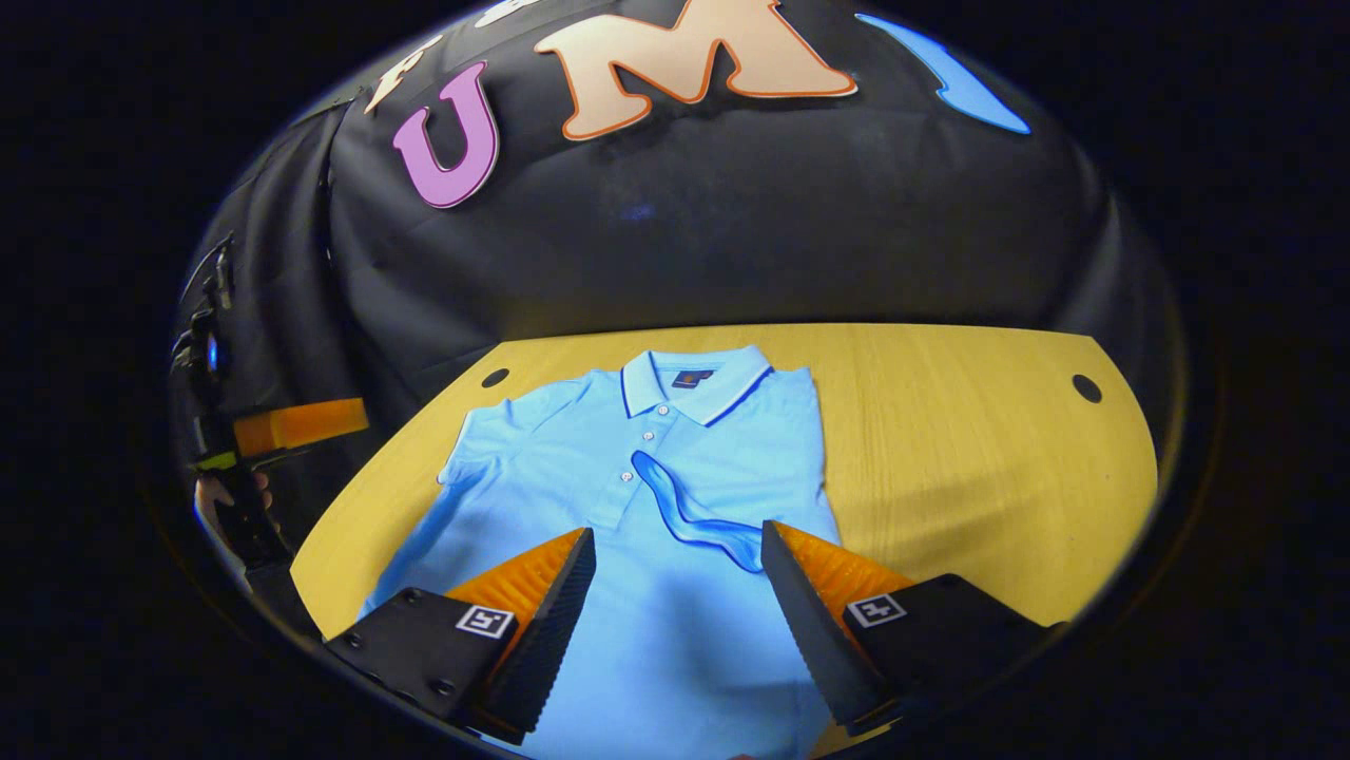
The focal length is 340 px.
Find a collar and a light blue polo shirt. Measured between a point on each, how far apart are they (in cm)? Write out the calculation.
Collar: at (743, 365), depth ~ 35.2 cm
Light blue polo shirt: at (649, 468), depth ~ 24.0 cm
Difference in the image plane ~ 13.0 cm
Depth difference = 35.2 - 24.0 = 11.2 cm
Total distance = sqrt(difference in the image plane**2 + depth difference**2) = sqrt(13.0**2 + 11.2**2) = 17.2 cm
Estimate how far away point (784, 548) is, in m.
0.117
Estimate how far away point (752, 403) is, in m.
0.312
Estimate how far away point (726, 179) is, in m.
0.311
